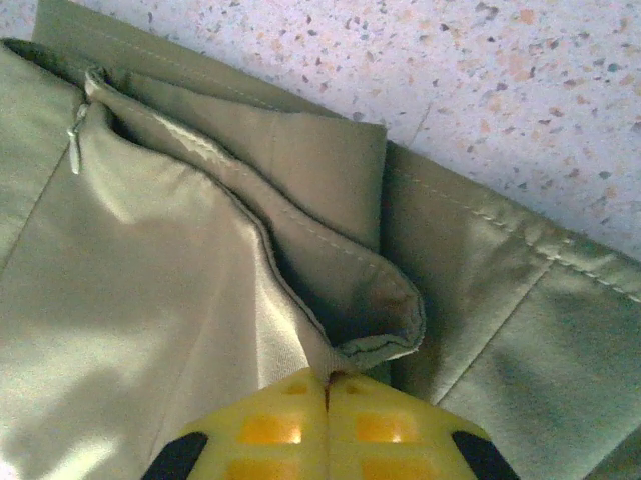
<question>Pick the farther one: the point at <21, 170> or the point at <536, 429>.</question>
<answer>The point at <21, 170>, I'd say.</answer>
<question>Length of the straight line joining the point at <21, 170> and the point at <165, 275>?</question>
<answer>6.5 centimeters or so.</answer>
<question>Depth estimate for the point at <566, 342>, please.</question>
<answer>Depth: 9.4 centimeters.</answer>
